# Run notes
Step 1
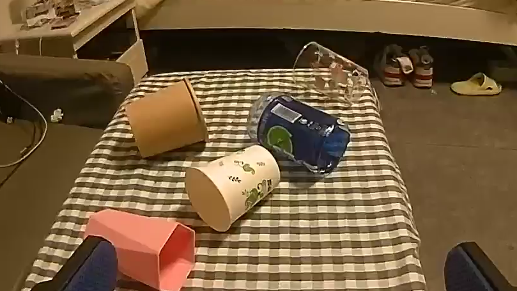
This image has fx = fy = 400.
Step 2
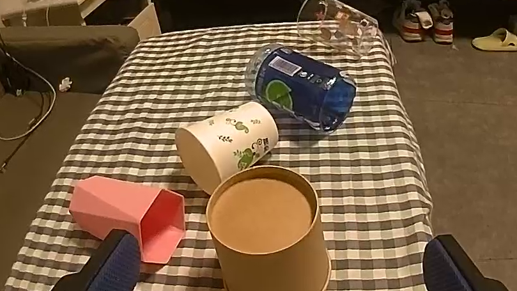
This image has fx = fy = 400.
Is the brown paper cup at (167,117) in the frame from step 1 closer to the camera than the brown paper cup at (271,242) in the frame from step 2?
No.
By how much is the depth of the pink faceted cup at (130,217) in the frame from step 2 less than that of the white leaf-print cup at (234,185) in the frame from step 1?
8.5 cm.
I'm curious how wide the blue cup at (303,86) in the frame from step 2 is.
6.9 cm.
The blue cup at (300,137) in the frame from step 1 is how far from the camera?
43.5 cm.
